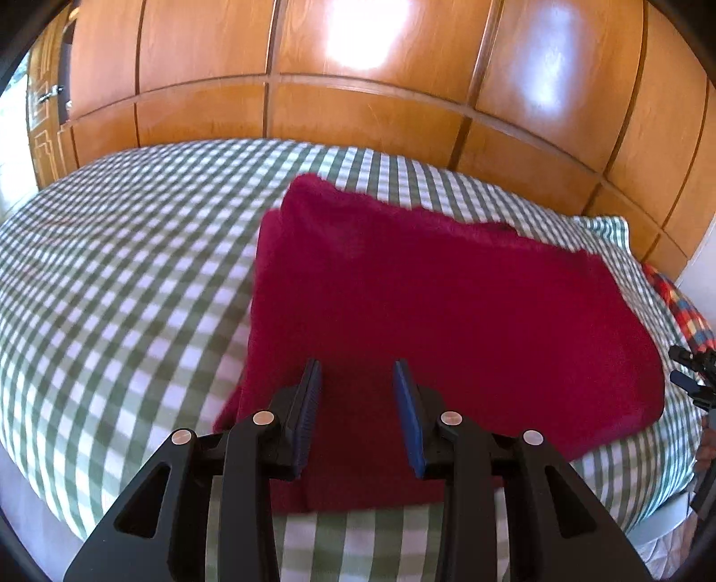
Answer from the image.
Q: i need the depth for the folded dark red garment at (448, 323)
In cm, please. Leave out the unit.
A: 18.7
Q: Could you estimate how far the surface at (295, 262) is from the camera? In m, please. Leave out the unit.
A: 0.192
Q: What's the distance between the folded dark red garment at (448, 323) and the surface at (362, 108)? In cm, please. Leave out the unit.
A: 48.3
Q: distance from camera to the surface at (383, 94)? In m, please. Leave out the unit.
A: 0.428
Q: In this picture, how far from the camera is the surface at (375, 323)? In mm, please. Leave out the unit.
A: 175
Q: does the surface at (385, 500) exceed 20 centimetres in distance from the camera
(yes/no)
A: No.
